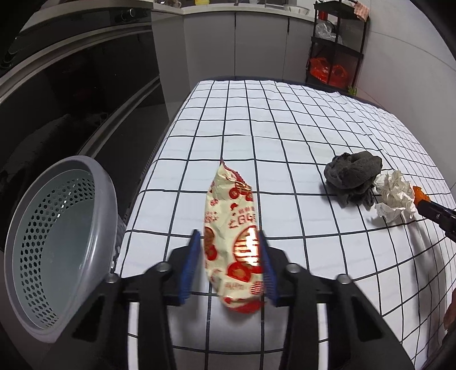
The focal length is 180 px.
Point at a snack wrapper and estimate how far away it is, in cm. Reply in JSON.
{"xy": [232, 227], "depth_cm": 11.1}
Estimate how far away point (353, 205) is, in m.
0.16
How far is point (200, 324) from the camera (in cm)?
9.7
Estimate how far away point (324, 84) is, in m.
0.76
